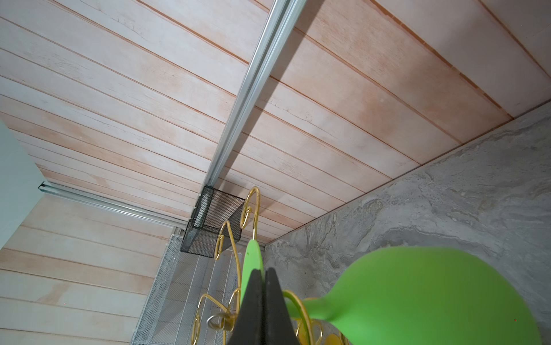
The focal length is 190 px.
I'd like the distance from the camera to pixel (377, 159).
422 millimeters
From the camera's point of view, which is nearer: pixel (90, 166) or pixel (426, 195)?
pixel (426, 195)
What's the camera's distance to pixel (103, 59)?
347 millimeters
